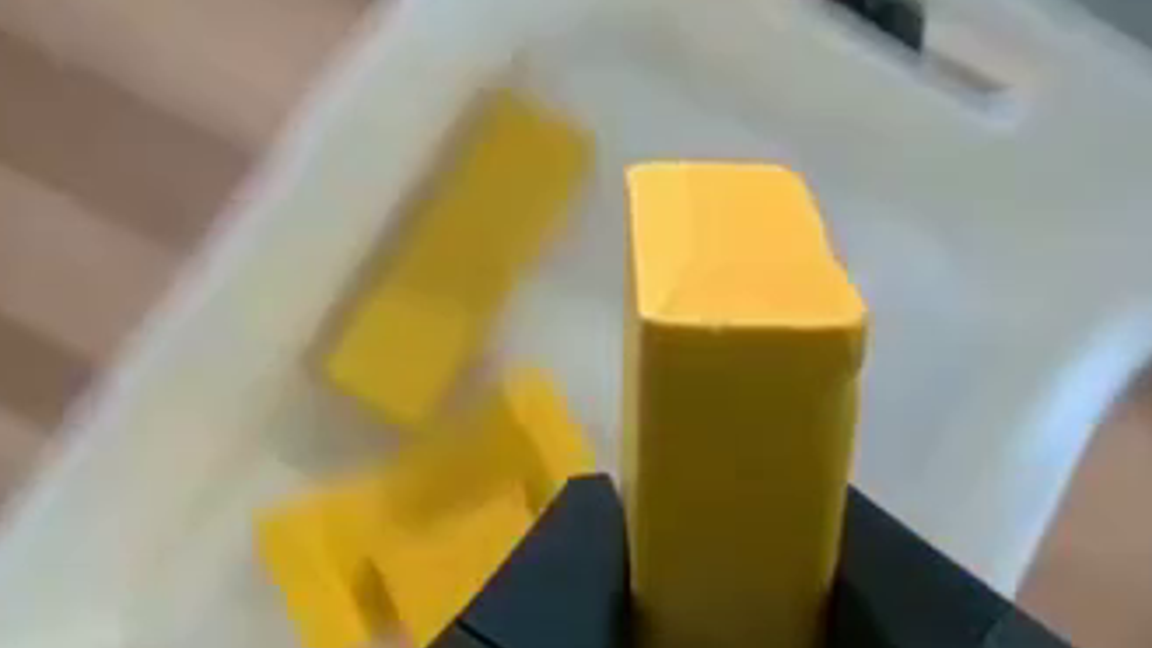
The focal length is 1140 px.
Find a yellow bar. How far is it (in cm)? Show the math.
Pixel: (740, 362)
Edges: (629, 557), (836, 562)
Size in the image = √((836 - 629)² + (562 - 557)²) = 207 px
Real size ≈ 1.4 cm
Distance = focal length × real size / size in the image = 1140 × 1.4 / 207 = 7.7 cm
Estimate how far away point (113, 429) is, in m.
0.159
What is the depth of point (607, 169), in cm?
25.7
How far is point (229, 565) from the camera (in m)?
0.232
